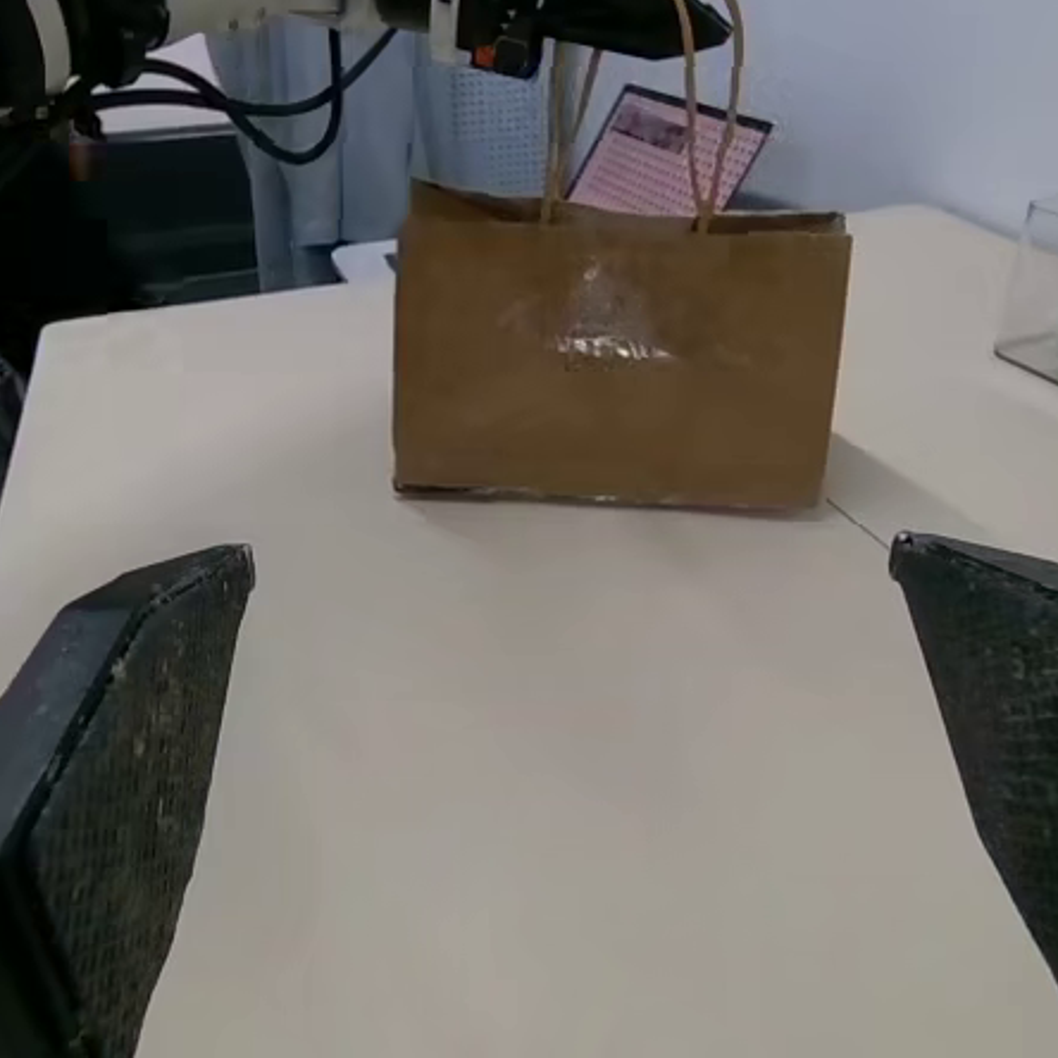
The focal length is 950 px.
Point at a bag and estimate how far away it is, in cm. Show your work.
Position in the image: (608, 356)
Endpoints: (411, 218), (848, 243)
Size in the image = √((848 - 411)² + (243 - 218)²) = 438 px
Actual size ≈ 18.7 cm
Depth = focal length · actual size / size in the image = 950 · 18.7 / 438 = 40.6 cm
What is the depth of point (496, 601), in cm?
38.3
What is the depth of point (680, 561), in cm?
40.3
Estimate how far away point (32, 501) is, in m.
0.460
